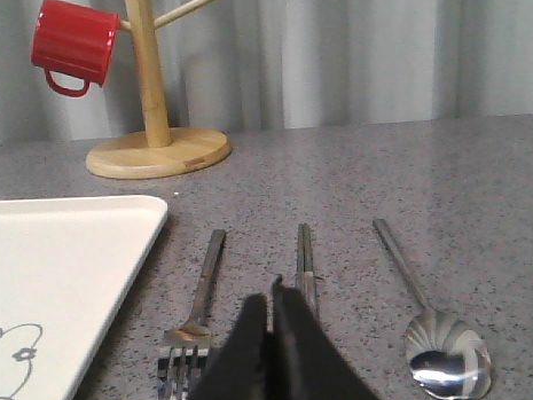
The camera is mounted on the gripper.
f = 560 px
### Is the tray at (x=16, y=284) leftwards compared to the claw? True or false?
true

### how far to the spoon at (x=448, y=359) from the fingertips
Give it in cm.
17 cm

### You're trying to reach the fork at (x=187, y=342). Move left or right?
left

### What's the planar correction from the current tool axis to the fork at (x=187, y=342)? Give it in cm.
4 cm to the left, then 9 cm down

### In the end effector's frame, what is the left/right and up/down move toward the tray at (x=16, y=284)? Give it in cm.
16 cm to the left, then 12 cm down

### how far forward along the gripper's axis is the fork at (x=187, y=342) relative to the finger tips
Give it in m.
0.12 m

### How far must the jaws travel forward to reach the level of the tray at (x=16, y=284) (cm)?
21 cm

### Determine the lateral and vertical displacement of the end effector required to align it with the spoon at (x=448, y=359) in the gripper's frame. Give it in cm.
8 cm to the right, then 9 cm down

